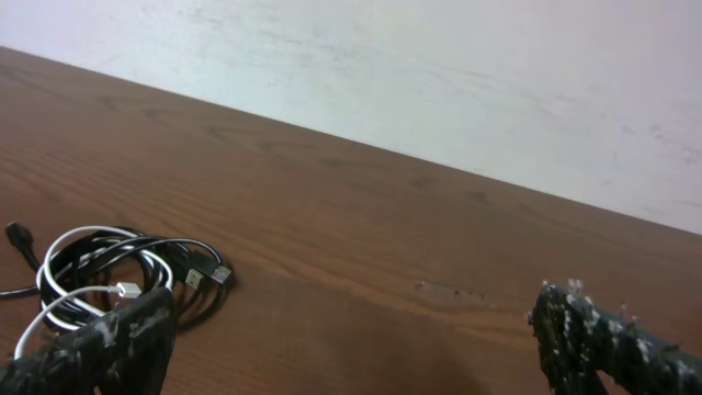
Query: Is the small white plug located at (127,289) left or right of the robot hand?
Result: Left.
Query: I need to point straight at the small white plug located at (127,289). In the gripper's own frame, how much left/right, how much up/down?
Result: 0.165 metres to the left, 0.102 metres down.
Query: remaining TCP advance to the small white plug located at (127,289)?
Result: 0.138 metres.
